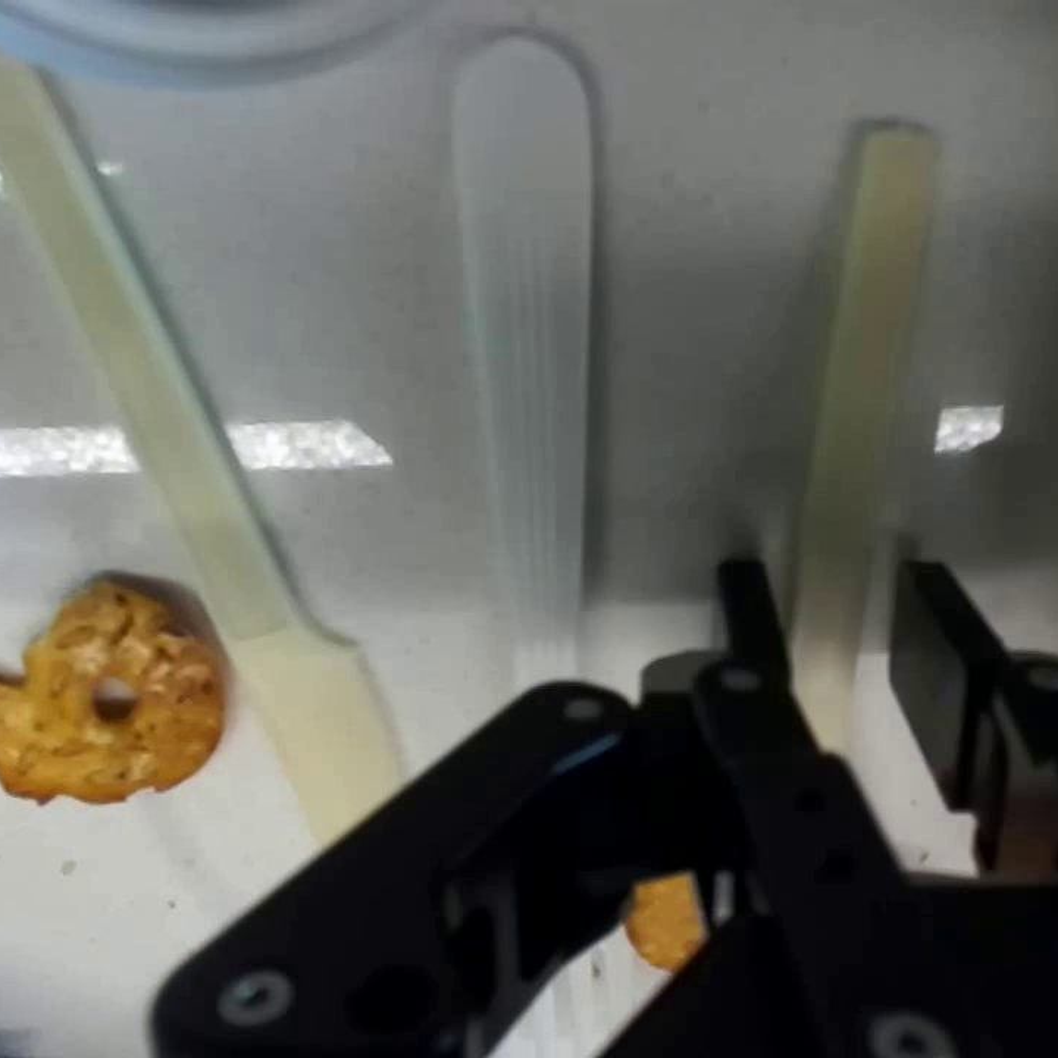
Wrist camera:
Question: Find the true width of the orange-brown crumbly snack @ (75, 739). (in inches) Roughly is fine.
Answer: Roughly 1 inch.

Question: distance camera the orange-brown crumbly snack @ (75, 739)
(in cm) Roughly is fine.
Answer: Roughly 16 centimeters.

